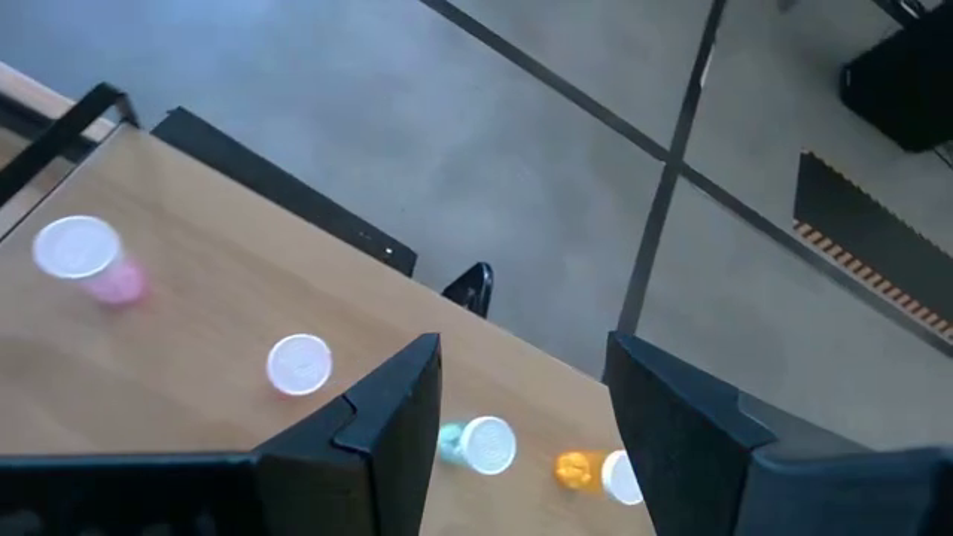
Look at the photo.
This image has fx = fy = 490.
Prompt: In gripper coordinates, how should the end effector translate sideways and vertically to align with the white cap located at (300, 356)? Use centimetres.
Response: 9.2 centimetres left; 5.4 centimetres down

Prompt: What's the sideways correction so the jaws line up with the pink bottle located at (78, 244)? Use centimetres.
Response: 17.4 centimetres left

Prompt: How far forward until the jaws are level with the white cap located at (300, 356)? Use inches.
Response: 3.4 inches

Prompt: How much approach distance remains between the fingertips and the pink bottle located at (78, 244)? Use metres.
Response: 0.086 metres

